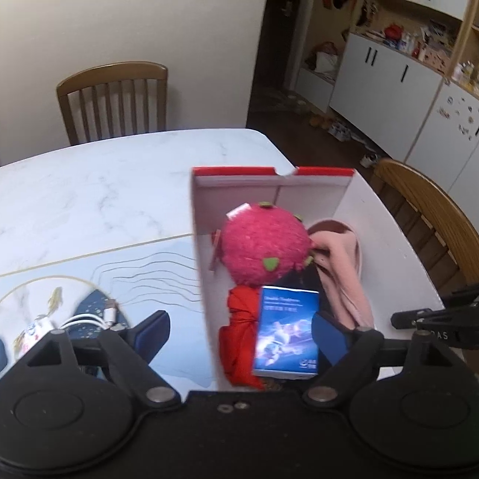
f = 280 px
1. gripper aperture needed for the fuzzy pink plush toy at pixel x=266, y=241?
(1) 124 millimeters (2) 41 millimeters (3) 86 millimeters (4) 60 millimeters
(3) 86 millimeters
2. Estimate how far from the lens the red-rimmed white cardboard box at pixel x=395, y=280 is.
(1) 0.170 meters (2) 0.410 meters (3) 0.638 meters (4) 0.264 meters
(4) 0.264 meters
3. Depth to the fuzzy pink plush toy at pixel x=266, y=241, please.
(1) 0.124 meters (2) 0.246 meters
(2) 0.246 meters
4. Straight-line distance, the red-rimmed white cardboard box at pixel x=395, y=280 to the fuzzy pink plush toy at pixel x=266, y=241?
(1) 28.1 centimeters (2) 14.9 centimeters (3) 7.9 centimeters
(2) 14.9 centimeters
